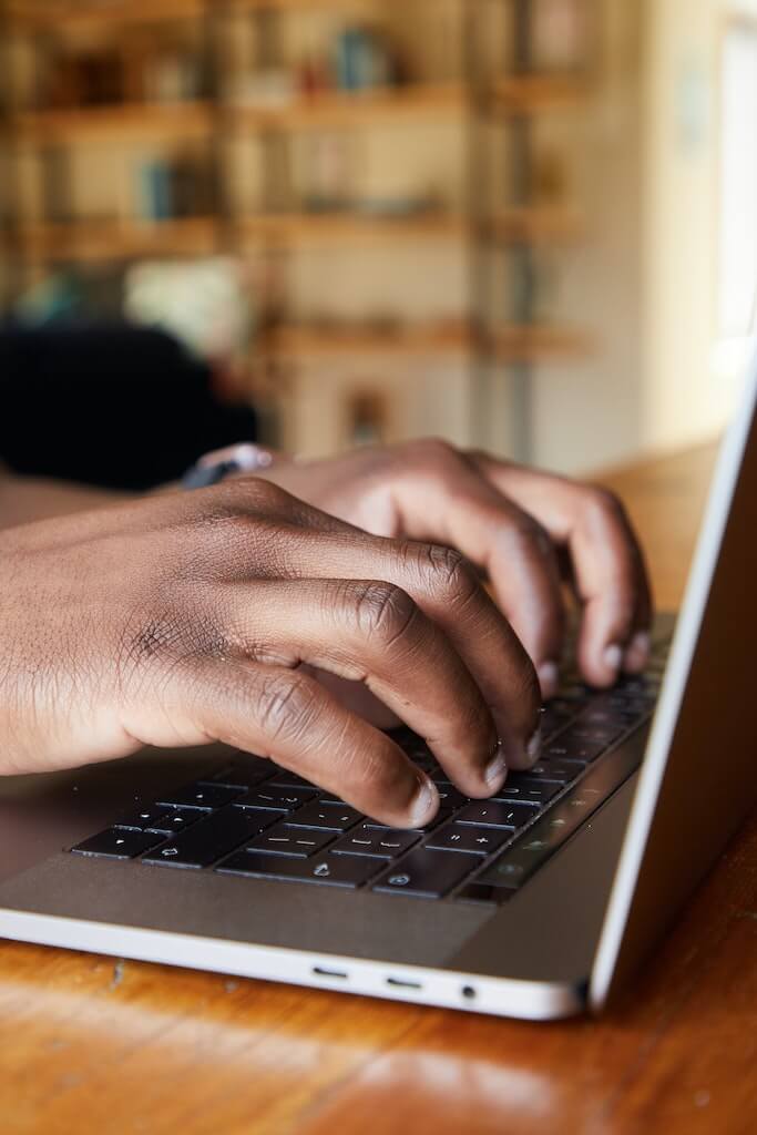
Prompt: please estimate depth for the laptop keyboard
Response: It's roughly 56.1 cm from the lens.

